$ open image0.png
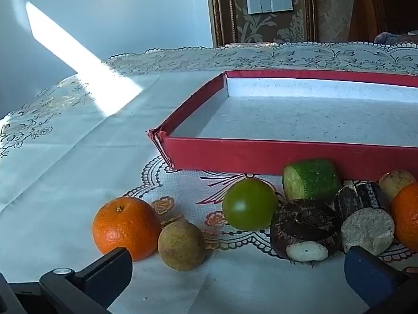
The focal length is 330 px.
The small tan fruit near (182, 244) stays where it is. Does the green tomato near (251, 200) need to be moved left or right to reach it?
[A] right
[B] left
[B] left

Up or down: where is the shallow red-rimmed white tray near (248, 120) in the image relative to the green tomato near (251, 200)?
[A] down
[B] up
[B] up

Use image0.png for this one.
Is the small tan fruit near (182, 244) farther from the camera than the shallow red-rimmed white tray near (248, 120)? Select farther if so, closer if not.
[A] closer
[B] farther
[A] closer

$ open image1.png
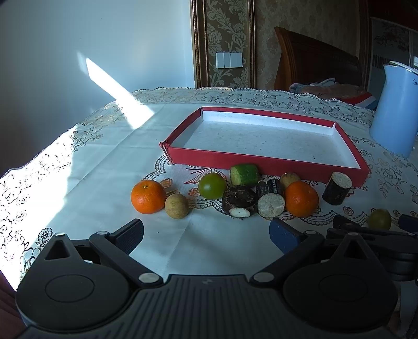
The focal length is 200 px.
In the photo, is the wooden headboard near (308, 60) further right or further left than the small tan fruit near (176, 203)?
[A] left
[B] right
[B] right

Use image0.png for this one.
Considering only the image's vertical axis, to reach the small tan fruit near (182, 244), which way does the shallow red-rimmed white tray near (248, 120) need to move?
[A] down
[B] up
[A] down

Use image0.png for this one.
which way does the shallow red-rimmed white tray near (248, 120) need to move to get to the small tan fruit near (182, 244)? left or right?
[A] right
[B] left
[B] left

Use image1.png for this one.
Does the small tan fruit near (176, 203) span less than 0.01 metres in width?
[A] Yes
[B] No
[B] No

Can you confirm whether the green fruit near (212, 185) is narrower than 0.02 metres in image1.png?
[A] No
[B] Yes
[A] No

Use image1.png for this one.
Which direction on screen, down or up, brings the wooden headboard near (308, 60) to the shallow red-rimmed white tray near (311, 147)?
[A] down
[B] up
[A] down

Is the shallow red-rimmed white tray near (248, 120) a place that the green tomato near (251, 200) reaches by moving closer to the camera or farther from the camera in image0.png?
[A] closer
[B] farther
[B] farther

